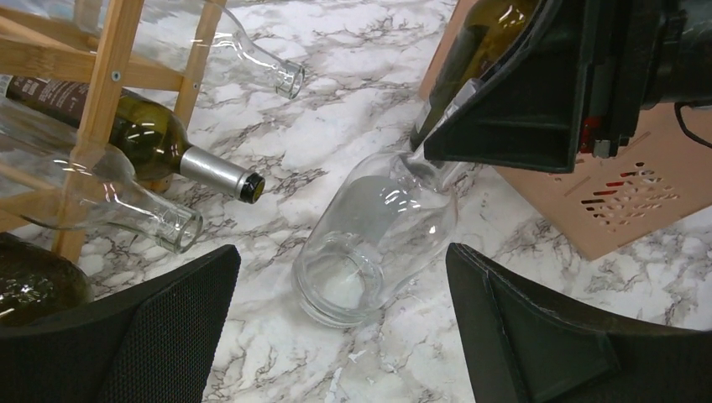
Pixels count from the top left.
Counting pixel rows from the top of the image, which of the wine bottle near (149, 136) or the dark bottle near (45, 287) has the higher row index?
the dark bottle

To keep a napkin apart from the dark bottle near (45, 287), which side of the photo, left or right, should it be placed on?
right

To centre the dark bottle near (45, 287) in view, should the wrist camera pan left or right?
left

On which side should I place a label so it sits over the wine bottle near (149, 136), left or right?
left

Is the wine bottle near (149, 136) in the direction the gripper goes when it moves right in the camera image?
no

